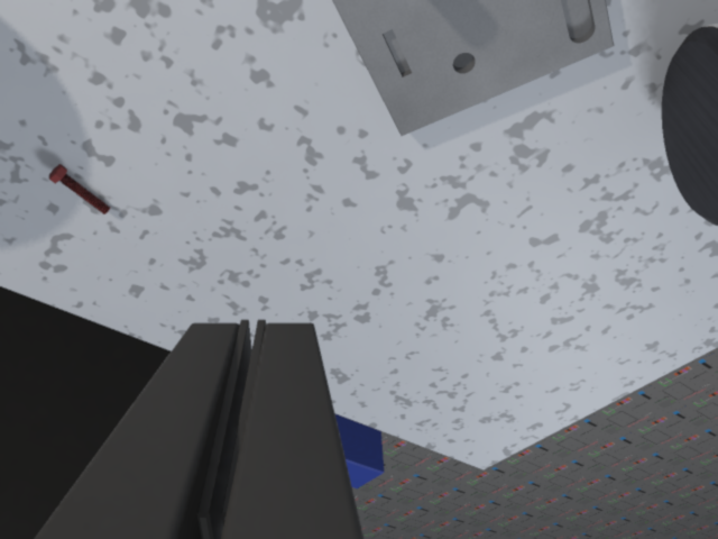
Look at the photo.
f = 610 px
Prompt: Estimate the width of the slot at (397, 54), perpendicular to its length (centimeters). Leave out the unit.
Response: 0.4

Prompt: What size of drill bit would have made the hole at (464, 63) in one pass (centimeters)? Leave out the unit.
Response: 0.9

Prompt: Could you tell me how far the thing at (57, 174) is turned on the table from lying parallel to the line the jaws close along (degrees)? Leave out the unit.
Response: 54

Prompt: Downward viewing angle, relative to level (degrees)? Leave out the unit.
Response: 44

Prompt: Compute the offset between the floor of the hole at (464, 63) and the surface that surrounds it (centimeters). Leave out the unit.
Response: 0.5

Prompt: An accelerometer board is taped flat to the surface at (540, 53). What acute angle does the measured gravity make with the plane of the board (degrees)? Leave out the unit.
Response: 90

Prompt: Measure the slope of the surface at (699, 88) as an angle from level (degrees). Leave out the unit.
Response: 90

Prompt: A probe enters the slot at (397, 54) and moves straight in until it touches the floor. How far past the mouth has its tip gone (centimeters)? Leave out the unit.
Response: 0.4

